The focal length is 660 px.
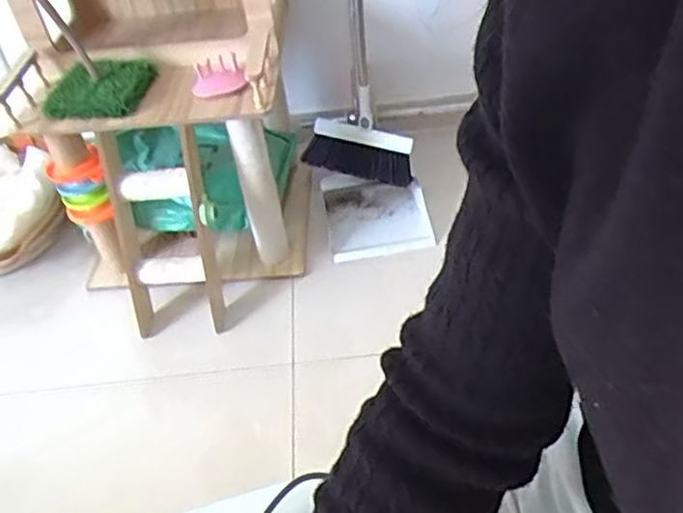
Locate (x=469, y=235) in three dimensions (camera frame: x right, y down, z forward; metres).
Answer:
(0.059, -0.010, 0.307)

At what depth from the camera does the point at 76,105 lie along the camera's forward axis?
46.13 inches

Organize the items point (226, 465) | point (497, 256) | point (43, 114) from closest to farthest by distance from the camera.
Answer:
1. point (497, 256)
2. point (43, 114)
3. point (226, 465)

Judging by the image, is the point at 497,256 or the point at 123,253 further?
the point at 123,253

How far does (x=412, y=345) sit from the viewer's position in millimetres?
348

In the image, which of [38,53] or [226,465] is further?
[226,465]

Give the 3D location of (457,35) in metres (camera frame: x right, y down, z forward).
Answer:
(0.276, -0.525, 1.568)

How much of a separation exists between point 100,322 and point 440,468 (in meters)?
1.130

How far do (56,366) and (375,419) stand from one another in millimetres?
1071

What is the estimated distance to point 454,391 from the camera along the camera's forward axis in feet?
1.082

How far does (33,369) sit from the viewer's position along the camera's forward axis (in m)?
1.254

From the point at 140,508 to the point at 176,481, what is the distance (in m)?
0.114

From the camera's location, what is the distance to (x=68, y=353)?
1.283m

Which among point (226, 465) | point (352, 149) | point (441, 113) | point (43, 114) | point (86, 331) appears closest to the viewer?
point (43, 114)

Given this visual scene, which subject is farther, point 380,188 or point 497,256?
point 380,188

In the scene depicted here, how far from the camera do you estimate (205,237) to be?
1.461 m

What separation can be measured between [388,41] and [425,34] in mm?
136

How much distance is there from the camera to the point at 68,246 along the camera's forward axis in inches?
59.85

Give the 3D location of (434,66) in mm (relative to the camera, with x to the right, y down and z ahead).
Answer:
(218, -447, 1549)

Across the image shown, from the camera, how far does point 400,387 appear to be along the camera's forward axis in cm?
35.0

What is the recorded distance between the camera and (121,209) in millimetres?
1317

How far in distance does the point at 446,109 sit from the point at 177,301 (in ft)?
2.634

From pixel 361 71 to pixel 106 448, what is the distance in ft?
3.419
